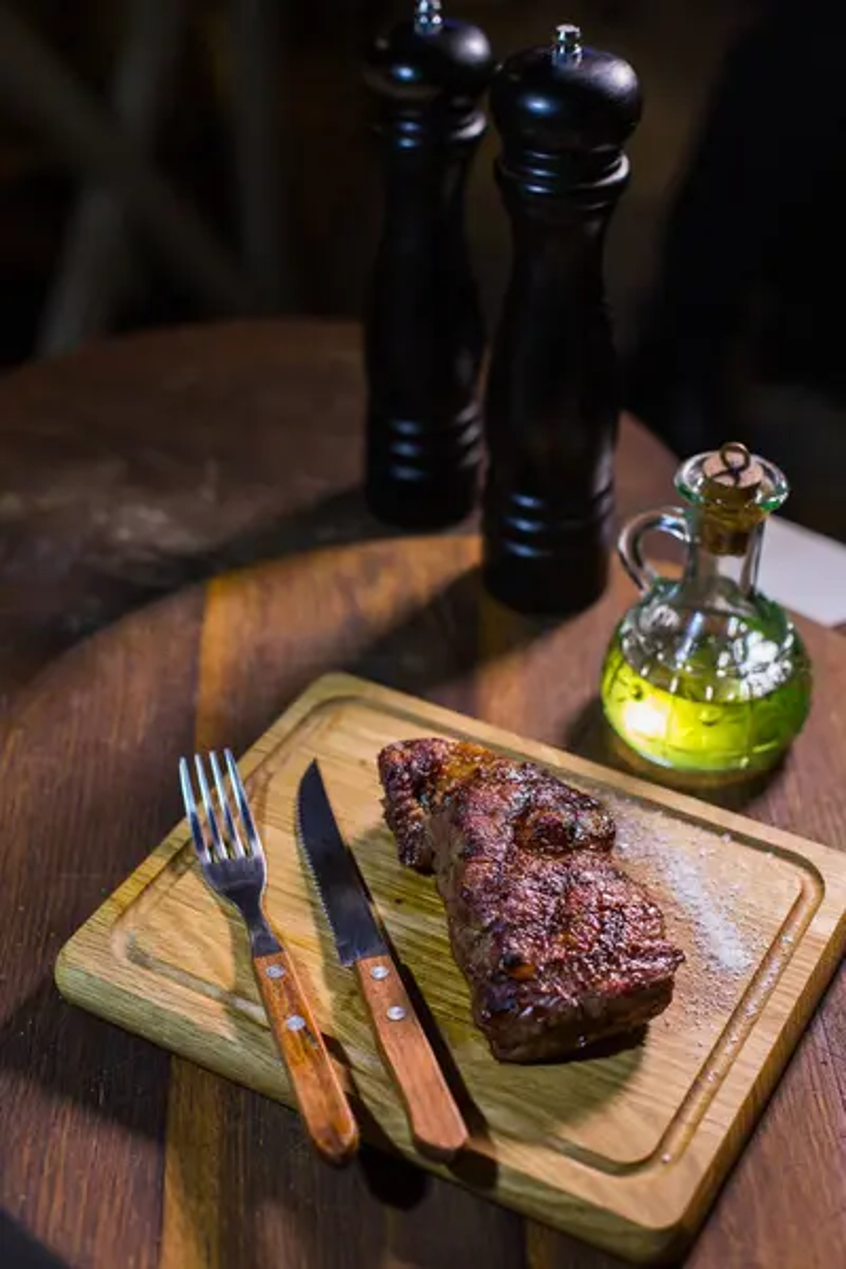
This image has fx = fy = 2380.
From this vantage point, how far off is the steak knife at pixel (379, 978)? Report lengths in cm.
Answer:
About 86.5 centimeters.
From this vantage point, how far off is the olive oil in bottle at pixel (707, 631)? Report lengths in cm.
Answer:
About 100.1 centimeters.
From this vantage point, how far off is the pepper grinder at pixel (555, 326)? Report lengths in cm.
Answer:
About 102.9 centimeters.
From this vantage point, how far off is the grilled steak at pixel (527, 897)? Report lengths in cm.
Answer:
About 86.4 centimeters.
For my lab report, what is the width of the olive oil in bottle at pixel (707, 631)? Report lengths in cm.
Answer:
About 7.7 centimeters, judging by the image.
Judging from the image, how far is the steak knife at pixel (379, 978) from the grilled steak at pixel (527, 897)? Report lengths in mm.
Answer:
About 61 millimeters, straight-line.
